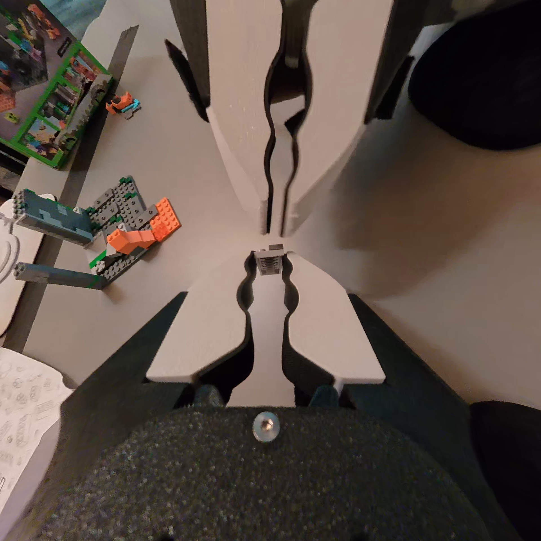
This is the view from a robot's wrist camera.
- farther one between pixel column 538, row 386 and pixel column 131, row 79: pixel column 131, row 79
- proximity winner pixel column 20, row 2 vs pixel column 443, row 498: pixel column 443, row 498
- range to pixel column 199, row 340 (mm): 73
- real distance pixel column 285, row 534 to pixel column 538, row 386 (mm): 185
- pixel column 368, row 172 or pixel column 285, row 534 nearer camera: pixel column 285, row 534
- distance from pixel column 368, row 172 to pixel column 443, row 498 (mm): 215
